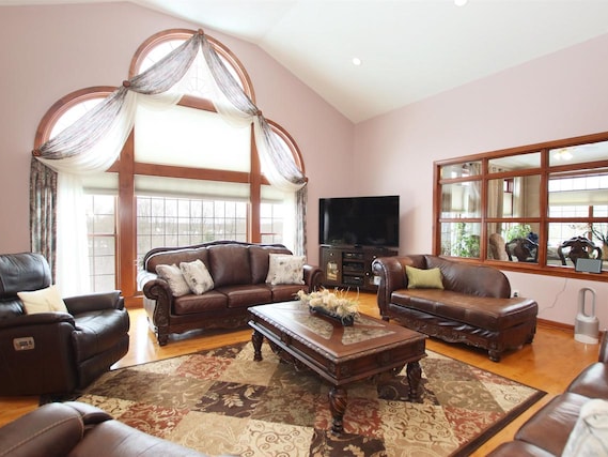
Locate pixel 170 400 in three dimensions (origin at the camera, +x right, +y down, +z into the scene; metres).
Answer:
(-1.00, 1.29, 2.38)

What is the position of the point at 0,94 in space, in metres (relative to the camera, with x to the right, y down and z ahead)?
(-3.70, -1.63, 3.92)

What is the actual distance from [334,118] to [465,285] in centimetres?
433

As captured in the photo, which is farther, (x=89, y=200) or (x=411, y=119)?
(x=411, y=119)

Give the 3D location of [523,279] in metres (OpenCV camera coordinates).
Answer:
(3.06, 0.72, 4.40)

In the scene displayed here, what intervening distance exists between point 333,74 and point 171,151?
3.14m

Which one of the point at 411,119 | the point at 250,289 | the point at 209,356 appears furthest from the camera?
the point at 411,119

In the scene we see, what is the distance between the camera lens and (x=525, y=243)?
176 inches

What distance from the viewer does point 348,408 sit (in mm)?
2277

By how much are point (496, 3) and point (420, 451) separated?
177 inches

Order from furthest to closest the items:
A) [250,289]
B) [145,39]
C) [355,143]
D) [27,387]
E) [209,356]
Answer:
1. [355,143]
2. [145,39]
3. [250,289]
4. [209,356]
5. [27,387]

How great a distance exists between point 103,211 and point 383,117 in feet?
17.2

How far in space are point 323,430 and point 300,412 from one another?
9.4 inches

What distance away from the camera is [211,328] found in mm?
3675

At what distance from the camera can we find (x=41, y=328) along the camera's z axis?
90.9 inches

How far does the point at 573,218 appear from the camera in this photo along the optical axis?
3.98 metres

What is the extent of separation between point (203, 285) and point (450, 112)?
464cm

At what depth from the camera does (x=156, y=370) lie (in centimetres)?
285

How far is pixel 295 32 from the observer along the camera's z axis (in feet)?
16.7

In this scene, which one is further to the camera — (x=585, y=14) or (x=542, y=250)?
(x=542, y=250)

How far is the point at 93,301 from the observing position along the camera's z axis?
3034mm

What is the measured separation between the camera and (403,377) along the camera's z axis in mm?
2741
